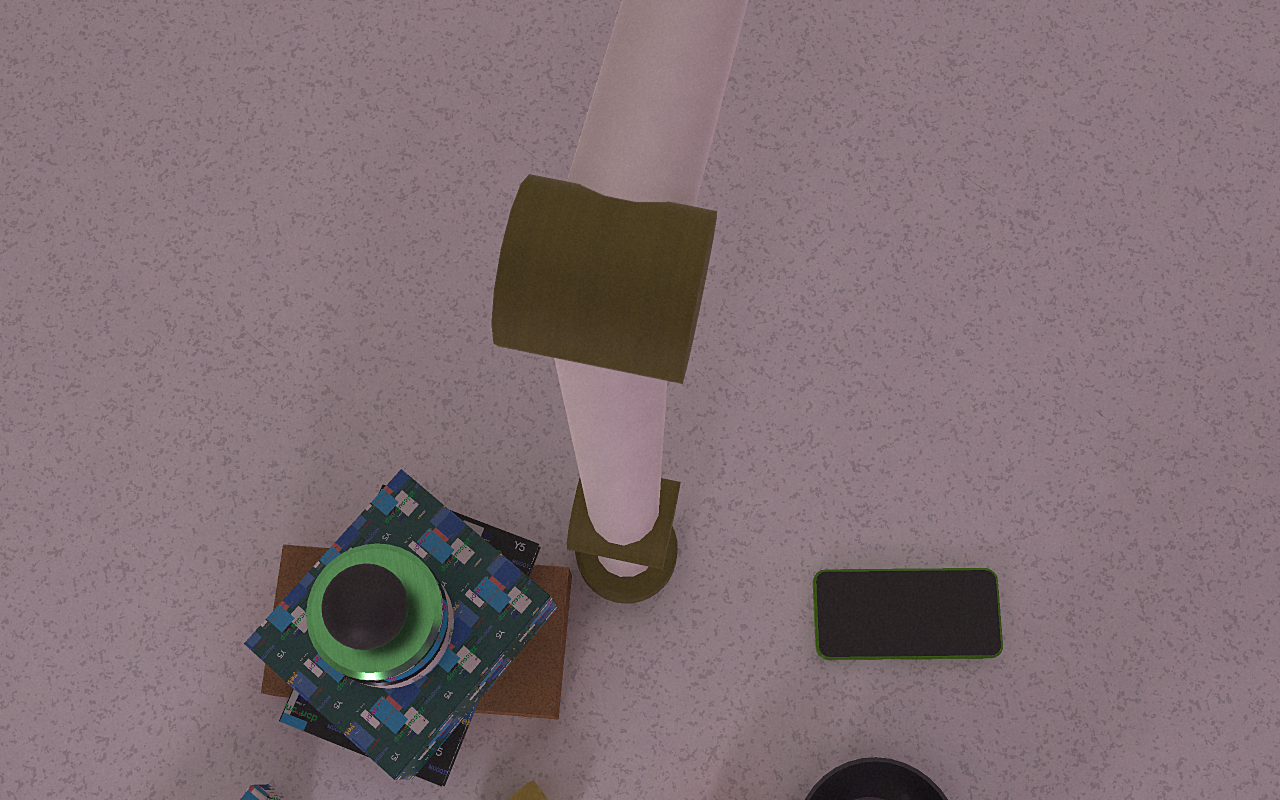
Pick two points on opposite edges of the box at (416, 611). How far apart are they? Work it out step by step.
True size ~ 15.5 cm
Endpoints: (324, 715), (482, 539)
Apparent size = sqrt((482 - 324)**2 + (715 - 539)**2) = 237 px
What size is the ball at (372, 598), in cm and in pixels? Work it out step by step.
True size ~ 5.0 cm
Endpoints: (334, 638), (395, 576)
Apparent size = sqrt((395 - 334)**2 + (638 - 576)**2) = 87 px
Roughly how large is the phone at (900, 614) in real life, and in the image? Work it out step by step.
True size ~ 14.3 cm
Endpoints: (814, 615), (1000, 613)
Apparent size = sqrt((1000 - 814)**2 + (615 - 613)**2) = 186 px
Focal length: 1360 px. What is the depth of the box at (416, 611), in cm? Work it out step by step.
Distance = focal length * true size / apparent size = 1360 * 15.5 / 237 = 88.9 cm
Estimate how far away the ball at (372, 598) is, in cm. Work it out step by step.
Distance = focal length * true size / apparent size = 1360 * 5.0 / 87 = 78.2 cm
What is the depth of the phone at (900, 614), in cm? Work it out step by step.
Distance = focal length * true size / apparent size = 1360 * 14.3 / 186 = 104.6 cm
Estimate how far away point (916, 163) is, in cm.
114.9
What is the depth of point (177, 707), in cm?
103.2
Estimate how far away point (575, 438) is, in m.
0.635
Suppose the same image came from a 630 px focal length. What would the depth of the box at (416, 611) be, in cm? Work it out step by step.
Distance = focal length * true size / apparent size = 630 * 15.5 / 237 = 41.2 cm
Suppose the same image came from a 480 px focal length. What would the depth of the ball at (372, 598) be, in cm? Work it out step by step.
Distance = focal length * true size / apparent size = 480 * 5.0 / 87 = 27.6 cm
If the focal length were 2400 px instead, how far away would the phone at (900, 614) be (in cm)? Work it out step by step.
Distance = focal length * true size / apparent size = 2400 * 14.3 / 186 = 184.5 cm
